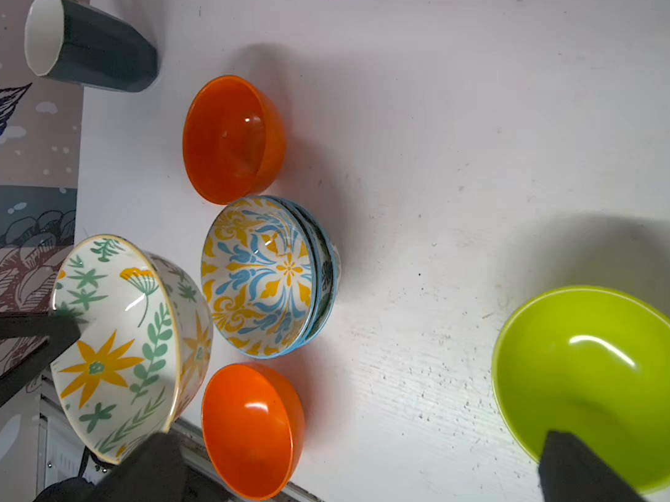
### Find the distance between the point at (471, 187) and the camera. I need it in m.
0.315 metres

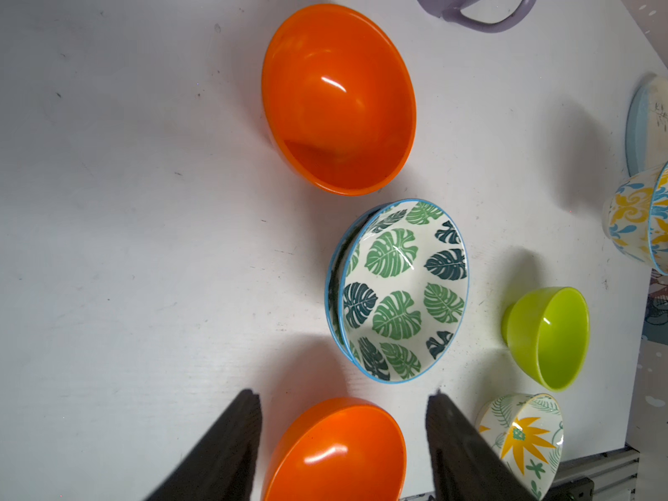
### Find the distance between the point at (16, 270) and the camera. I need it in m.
0.165 metres

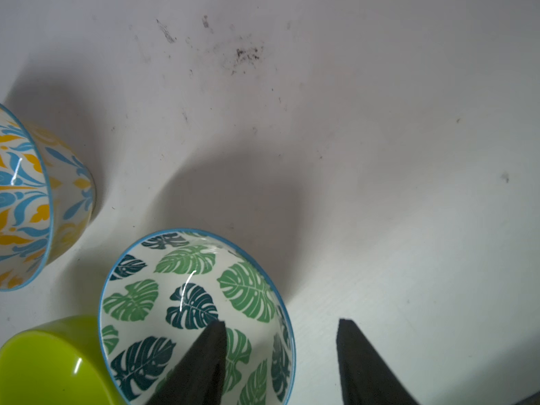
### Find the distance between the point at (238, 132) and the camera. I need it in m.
0.169 metres

